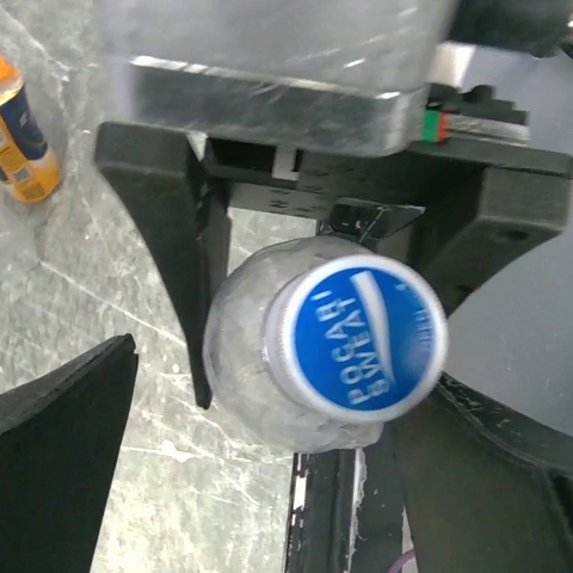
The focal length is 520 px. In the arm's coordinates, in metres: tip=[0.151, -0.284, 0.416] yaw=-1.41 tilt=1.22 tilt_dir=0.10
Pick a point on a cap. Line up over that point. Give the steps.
Cap: at (357, 319)
Going straight down, the gripper lands at: (259, 350)
Offset right in the image ≈ 0.008 m
Offset up in the image ≈ -0.008 m (measured in the arm's xy plane; from this camera angle, the point appears above the landing spot)
Image right, in the arm's axes = (cos(yaw), sin(yaw)) = (cos(-1.41), sin(-1.41)) = (0.160, -0.987)
Image up, in the arm's axes = (-sin(yaw), cos(yaw)) = (0.987, 0.160)
Move = offset right × image right + offset up × image up = 0.008 × (0.160, -0.987) + (-0.008) × (0.987, 0.160) = (-0.007, -0.009) m
New position = tip + move = (0.151, -0.284) + (-0.007, -0.009) = (0.144, -0.293) m
Length of the move = √((-0.007)² + (-0.009)²) = 0.011 m
Lined up before moving (within 0.02 m)? 0.011 < 0.02, so yes
